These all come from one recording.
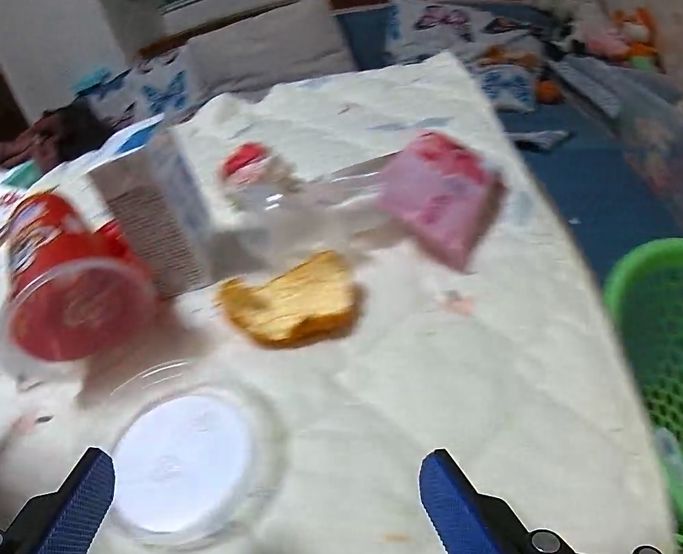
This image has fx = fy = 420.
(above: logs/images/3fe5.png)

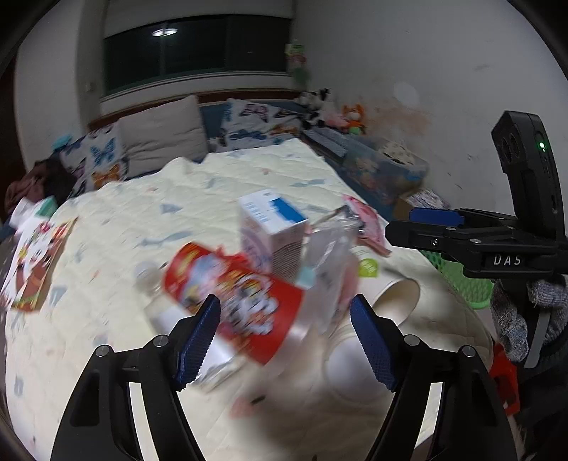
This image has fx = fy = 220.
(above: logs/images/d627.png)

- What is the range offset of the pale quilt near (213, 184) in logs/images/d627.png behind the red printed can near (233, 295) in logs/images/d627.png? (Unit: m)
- about 0.30 meters
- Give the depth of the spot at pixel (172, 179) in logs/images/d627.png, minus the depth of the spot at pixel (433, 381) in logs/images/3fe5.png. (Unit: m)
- 0.27 meters
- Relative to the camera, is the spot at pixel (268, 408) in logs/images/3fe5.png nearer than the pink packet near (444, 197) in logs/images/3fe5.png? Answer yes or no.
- yes
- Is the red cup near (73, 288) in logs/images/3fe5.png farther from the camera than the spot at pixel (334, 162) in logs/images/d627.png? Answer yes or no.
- no
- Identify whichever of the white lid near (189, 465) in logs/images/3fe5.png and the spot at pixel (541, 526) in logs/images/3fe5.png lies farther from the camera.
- the white lid near (189, 465) in logs/images/3fe5.png
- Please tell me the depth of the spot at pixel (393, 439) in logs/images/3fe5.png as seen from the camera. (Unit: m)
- about 0.17 meters
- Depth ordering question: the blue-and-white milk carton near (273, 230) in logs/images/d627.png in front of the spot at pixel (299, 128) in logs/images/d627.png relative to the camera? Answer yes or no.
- yes
